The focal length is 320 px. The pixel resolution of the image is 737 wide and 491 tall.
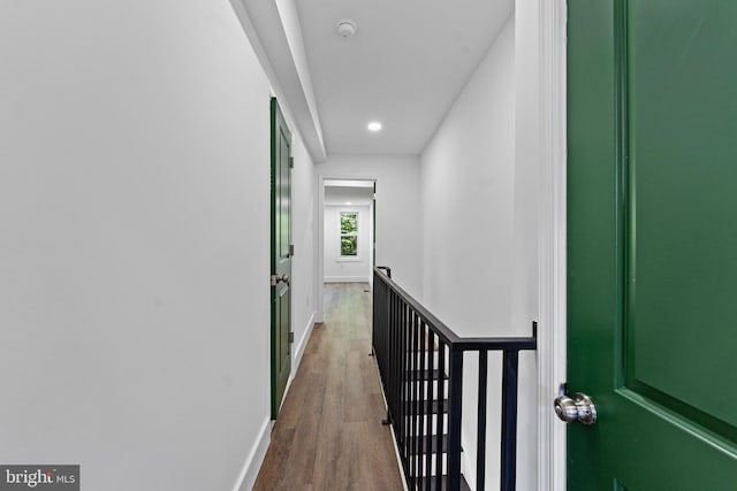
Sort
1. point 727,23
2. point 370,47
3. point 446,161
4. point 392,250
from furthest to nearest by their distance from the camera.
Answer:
1. point 392,250
2. point 446,161
3. point 370,47
4. point 727,23

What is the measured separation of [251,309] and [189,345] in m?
0.66

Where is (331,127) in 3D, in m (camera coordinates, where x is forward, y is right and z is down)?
(3.83, -0.45, -1.41)

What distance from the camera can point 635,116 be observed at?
616mm

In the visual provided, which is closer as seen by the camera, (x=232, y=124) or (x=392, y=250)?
(x=232, y=124)

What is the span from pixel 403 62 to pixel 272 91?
1.01 metres

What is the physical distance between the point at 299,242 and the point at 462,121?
200 centimetres

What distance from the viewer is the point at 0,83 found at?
0.48m

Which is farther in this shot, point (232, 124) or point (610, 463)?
point (232, 124)

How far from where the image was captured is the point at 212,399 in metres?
1.21

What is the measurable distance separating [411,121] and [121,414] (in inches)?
140

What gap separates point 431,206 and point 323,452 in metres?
3.01

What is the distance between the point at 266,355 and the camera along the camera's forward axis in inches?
79.0

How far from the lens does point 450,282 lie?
3180 mm

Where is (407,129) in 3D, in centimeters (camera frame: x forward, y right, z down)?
(388, 47, -140)

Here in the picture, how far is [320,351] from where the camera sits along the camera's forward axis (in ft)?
12.2

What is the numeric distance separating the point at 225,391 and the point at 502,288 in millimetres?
1600

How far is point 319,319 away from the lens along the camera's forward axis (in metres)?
4.83

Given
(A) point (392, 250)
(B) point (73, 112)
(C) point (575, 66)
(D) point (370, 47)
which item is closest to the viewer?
(B) point (73, 112)

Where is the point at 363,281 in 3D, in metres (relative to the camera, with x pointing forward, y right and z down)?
(10.35, -0.17, 1.15)

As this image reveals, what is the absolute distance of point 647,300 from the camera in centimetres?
59

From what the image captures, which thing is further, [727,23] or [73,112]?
[73,112]

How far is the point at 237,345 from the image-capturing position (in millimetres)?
1493
